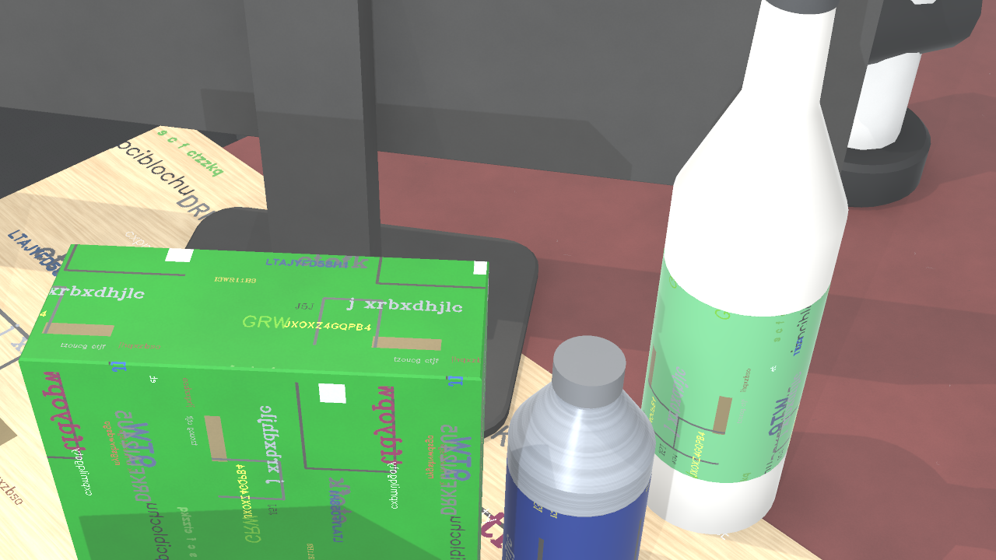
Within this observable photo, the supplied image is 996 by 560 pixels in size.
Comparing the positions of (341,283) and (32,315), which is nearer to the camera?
(341,283)

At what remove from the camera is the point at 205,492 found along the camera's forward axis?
0.49m

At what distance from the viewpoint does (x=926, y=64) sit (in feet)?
3.33

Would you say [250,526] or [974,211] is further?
[974,211]

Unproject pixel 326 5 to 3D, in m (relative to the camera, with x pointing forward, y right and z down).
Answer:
(0.598, -0.080, -0.127)

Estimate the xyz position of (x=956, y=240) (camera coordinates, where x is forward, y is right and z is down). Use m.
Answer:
(0.847, 0.301, -0.026)

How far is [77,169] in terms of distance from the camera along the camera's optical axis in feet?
2.88

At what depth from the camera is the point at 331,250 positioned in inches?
27.37

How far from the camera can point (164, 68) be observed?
2.193 ft

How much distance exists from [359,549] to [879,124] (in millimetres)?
504

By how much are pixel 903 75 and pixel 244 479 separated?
1.762ft

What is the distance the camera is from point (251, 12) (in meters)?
0.61

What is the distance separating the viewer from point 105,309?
0.47m

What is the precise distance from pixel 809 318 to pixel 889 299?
25.1cm

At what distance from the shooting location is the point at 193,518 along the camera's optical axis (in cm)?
50.0

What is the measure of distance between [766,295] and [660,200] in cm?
32.6

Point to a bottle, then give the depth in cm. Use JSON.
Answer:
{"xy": [578, 462], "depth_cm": 53.6}

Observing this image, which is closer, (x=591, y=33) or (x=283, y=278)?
(x=283, y=278)
